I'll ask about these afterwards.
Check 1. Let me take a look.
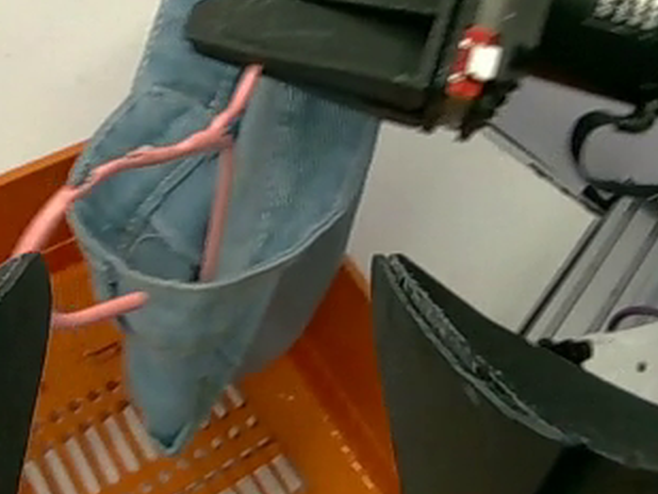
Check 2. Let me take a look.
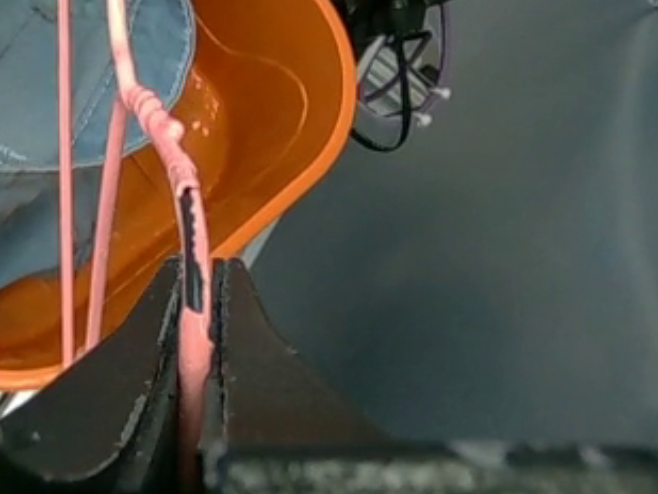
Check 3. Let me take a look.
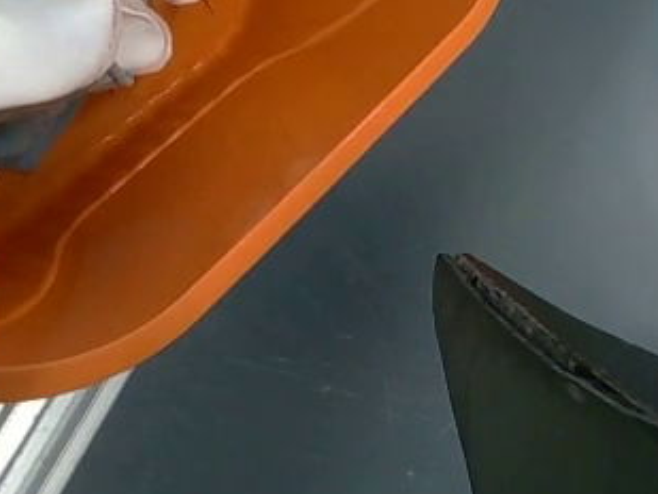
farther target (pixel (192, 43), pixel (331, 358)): pixel (331, 358)
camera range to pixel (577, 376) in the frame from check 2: 72.0 cm
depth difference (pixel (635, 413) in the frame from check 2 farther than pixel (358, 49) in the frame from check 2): 11.7 cm
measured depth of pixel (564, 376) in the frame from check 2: 71.3 cm
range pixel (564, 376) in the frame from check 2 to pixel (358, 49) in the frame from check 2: 31.5 cm
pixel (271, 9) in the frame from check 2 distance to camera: 47.8 cm
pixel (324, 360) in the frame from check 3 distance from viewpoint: 46.5 cm
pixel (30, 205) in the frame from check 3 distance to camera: 33.2 cm
